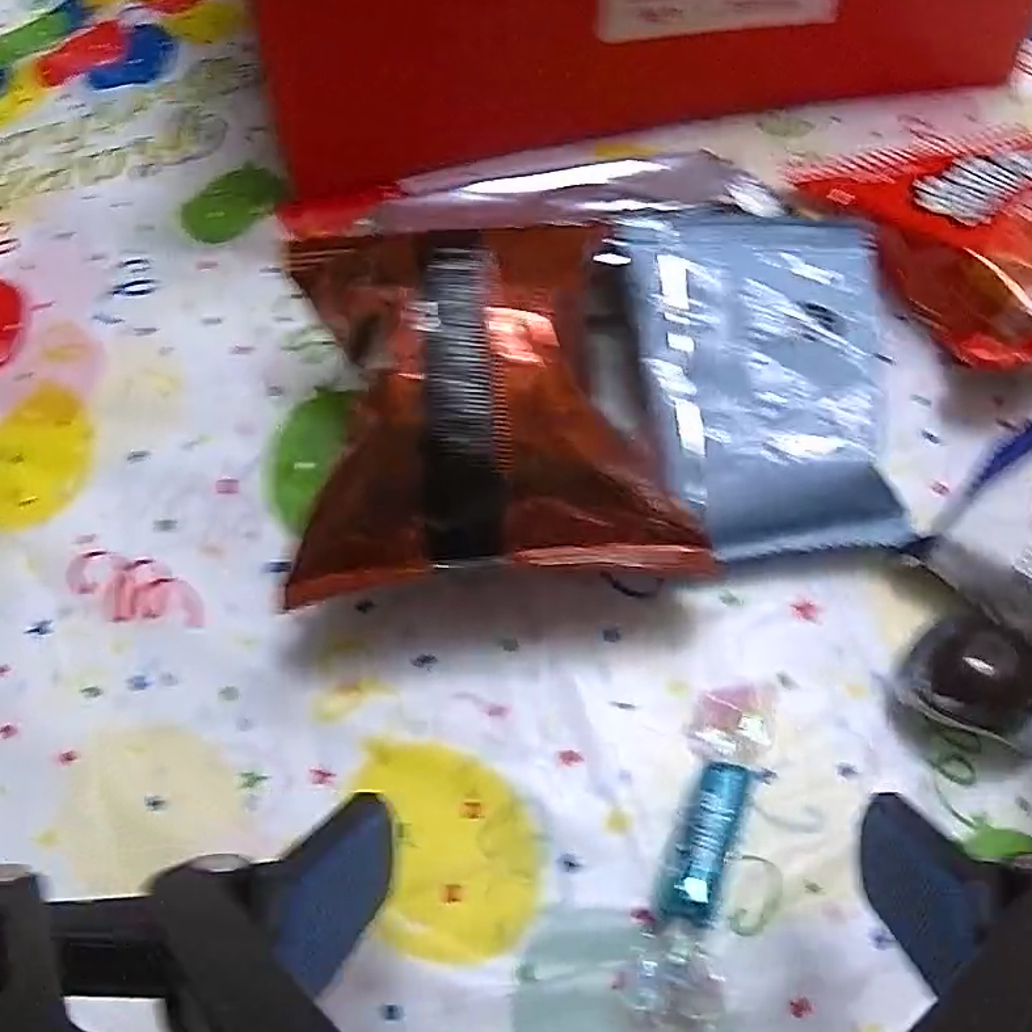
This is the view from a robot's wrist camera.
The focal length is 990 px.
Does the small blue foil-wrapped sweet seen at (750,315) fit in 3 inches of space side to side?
Yes.

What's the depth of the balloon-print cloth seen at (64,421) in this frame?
0.235 metres from the camera.

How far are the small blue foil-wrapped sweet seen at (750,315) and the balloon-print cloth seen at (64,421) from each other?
Around 0.183 metres.

